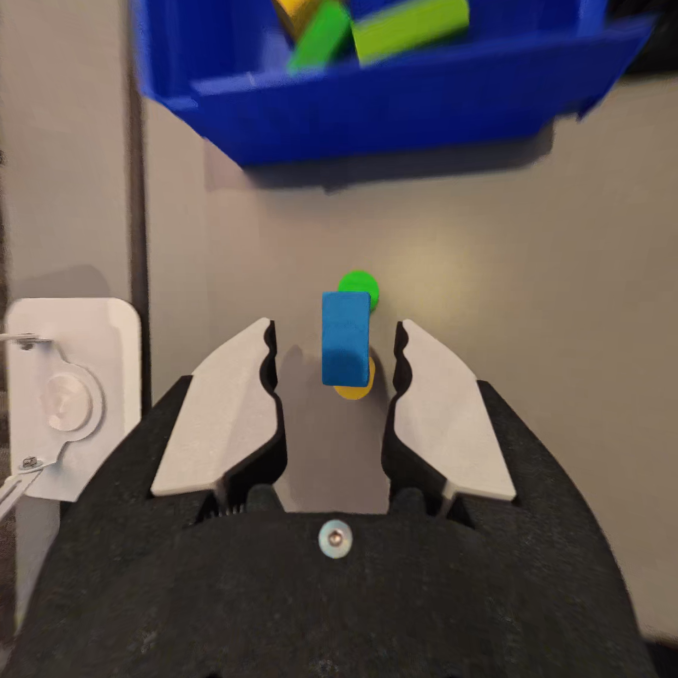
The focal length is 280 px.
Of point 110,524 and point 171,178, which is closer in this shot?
point 110,524

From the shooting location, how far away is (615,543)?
0.799 feet

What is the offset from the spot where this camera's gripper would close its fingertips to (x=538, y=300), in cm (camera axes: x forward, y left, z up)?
(10.2, -17.4, 2.6)

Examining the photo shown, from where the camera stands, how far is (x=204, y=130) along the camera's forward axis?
21.5 cm

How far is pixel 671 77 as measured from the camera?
0.732 ft

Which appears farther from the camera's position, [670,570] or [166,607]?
[670,570]

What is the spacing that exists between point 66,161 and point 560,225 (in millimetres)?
493

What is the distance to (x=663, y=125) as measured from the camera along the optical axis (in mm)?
226

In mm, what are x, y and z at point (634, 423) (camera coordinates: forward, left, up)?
(239, -248, -71)

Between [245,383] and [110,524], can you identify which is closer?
[110,524]

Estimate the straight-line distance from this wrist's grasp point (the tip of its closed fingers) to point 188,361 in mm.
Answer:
220

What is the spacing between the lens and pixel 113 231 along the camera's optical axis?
0.990ft

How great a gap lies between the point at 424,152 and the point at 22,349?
1.444 ft

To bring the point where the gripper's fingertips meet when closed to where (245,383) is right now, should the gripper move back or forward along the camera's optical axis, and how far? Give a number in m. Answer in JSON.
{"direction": "back", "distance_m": 0.056}

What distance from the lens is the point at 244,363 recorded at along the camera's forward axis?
9.6 cm

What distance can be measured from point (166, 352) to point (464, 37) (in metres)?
0.40

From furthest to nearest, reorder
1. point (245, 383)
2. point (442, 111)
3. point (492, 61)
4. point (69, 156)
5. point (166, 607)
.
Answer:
point (69, 156), point (442, 111), point (492, 61), point (245, 383), point (166, 607)

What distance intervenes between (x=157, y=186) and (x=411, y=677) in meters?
0.38

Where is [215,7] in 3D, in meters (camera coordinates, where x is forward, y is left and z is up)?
(0.242, 0.105, 0.282)

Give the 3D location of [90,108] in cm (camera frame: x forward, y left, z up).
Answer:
(29.7, 26.0, 24.1)

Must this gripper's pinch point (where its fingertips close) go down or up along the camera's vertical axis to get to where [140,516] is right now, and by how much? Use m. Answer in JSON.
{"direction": "down", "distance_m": 0.042}

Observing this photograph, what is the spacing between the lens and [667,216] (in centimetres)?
22.9

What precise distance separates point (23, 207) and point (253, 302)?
289 mm

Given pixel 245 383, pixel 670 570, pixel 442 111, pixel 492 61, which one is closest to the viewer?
pixel 245 383

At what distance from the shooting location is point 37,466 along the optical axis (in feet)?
0.99

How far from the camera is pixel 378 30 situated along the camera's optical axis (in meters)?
0.23

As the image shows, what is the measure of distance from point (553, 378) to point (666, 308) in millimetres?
101
